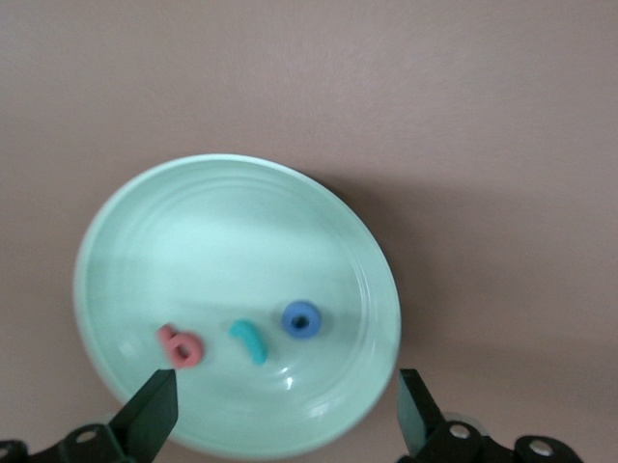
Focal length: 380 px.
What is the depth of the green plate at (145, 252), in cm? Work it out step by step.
Real size ≈ 19.6 cm
Edges: (104, 205), (372, 407)
Size in the image = √((372 − 104)² + (407 − 205)²) = 336 px
Depth = focal length × real size / size in the image = 380 × 19.6 / 336 = 22.2 cm
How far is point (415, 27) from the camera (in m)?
0.19
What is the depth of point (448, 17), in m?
0.19
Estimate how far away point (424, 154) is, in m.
0.21
